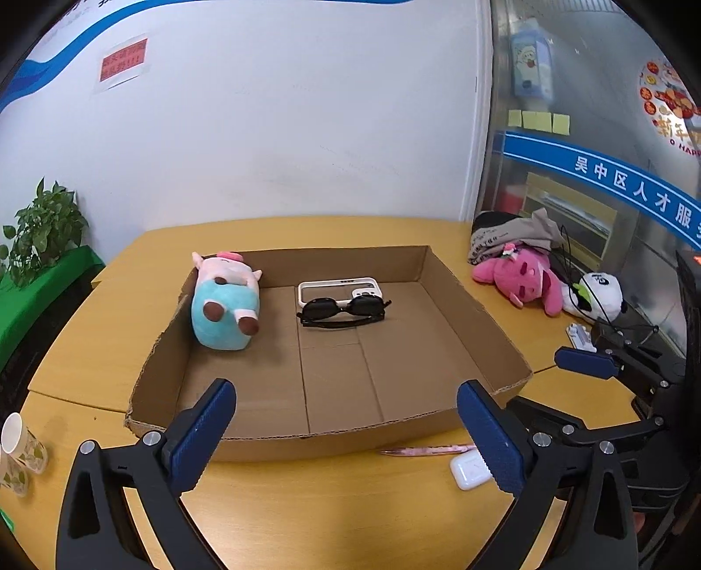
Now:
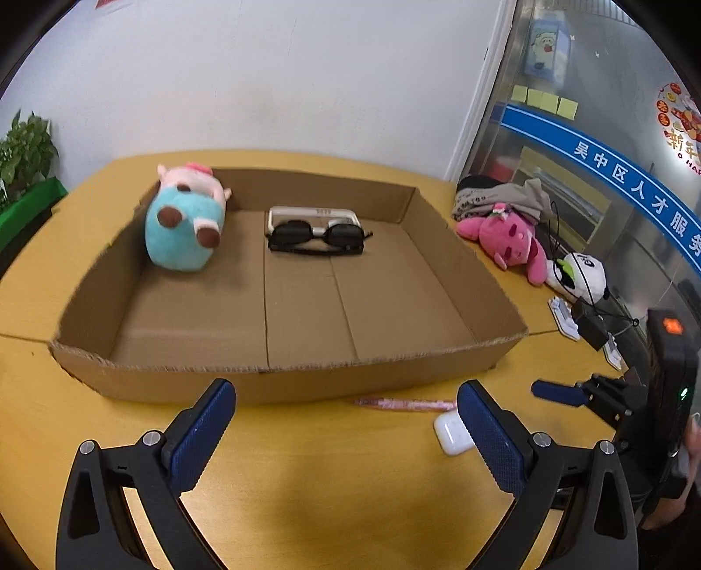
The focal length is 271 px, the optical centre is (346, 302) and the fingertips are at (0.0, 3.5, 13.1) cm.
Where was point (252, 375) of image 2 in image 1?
[295, 439]
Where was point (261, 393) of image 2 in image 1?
[304, 451]
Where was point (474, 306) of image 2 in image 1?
[487, 355]
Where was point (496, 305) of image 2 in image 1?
[504, 354]
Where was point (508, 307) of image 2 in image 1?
[514, 354]
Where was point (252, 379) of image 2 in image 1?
[295, 442]
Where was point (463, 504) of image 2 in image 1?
[478, 529]
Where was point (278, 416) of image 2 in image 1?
[318, 467]
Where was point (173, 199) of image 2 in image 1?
[213, 292]
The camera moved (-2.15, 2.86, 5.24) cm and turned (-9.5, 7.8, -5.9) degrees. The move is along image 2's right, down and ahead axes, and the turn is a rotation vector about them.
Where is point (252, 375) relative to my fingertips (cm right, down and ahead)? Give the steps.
Match in image 1: (295, 439)
Lens distortion: too large to triangulate
Estimated depth ≈ 15.5 cm
Right of the camera ≈ -5.8 cm
Down from the camera ≈ 4.5 cm
From the fingertips = (right, down, depth) − fingertips = (-5.8, 4.5, 15.5) − (0.0, 3.5, 13.1) = (-5.8, 1.0, 2.4) cm
Between the fingers? no
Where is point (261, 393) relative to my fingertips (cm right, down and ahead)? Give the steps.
Match in image 1: (304, 451)
Lens distortion: too large to triangulate
Estimated depth ≈ 18.2 cm
Right of the camera ≈ -6.2 cm
Down from the camera ≈ 6.6 cm
From the fingertips = (right, down, depth) − fingertips = (-6.2, 6.6, 18.2) − (0.0, 3.5, 13.1) = (-6.2, 3.1, 5.1) cm
Between the fingers? no
